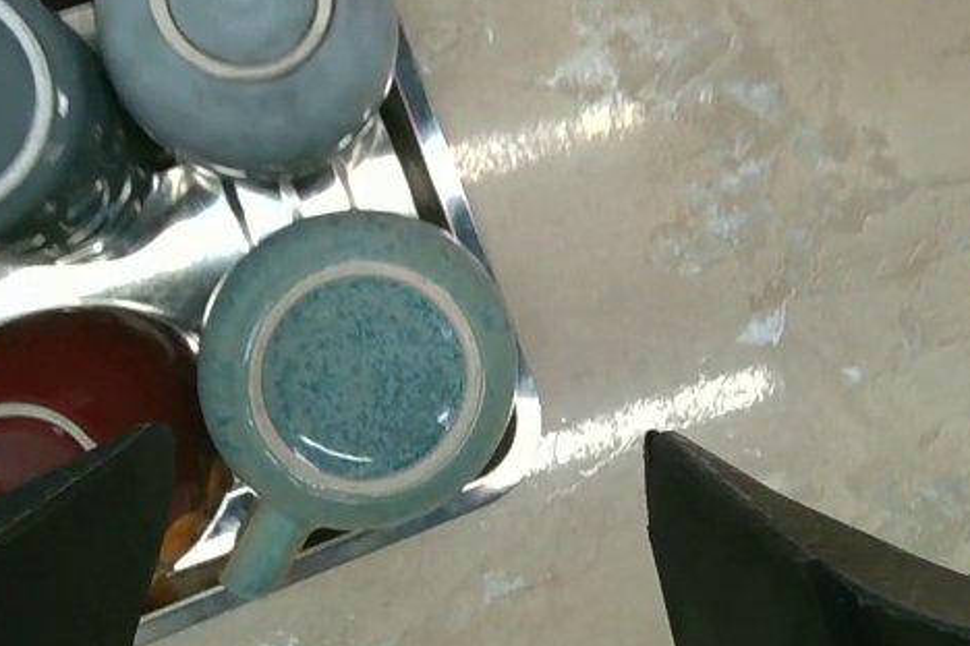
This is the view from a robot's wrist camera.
Scanning the photo from right to left, which object comes up first: the teal speckled mug at [361, 355] or the red mug at [56, 384]?
the teal speckled mug
If a marble started at the red mug at [56, 384] and rolled straight toward the left edge of the photo, would it cross the photo's centre line?
no
